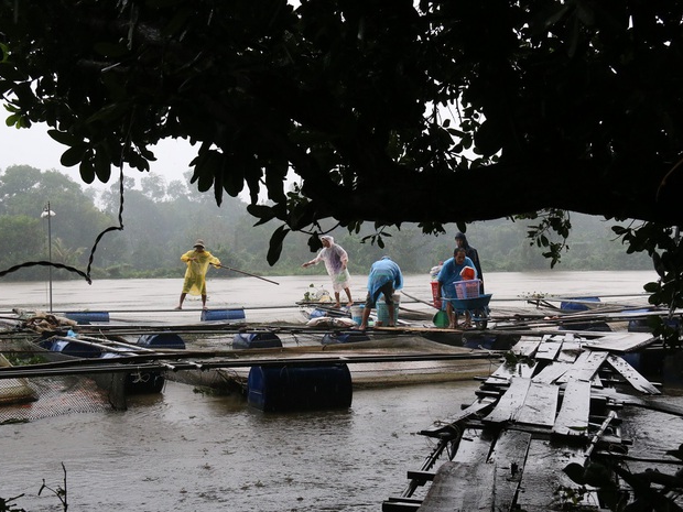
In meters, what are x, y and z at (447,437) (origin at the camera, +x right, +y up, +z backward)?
(0.61, -1.04, -4.89)

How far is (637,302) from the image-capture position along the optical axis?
1771 centimetres

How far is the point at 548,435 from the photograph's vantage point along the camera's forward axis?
4836mm

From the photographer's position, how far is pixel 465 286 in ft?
35.9

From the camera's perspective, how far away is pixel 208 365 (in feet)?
21.9

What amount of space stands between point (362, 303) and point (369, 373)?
409cm

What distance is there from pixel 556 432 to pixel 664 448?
2007 millimetres

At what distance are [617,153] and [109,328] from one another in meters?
8.86

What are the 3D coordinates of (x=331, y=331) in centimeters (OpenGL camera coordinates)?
(-12, -89, -1002)

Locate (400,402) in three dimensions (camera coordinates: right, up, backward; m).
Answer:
(0.57, -1.41, -8.21)

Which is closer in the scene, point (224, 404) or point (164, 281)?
point (224, 404)

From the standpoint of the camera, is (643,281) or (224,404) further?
(643,281)

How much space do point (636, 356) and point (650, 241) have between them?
576 cm

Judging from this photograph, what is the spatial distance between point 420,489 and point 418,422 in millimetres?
2291

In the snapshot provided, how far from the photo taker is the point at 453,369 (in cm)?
935

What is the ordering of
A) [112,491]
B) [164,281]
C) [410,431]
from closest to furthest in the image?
1. [112,491]
2. [410,431]
3. [164,281]

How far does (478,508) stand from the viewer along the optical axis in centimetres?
341

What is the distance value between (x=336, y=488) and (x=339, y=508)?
0.40 metres

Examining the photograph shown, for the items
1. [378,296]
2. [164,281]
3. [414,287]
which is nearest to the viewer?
[378,296]

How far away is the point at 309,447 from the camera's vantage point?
6.28 m

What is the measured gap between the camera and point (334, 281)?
14.4m

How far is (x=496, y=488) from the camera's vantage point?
373 cm

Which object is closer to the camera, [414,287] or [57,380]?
[57,380]
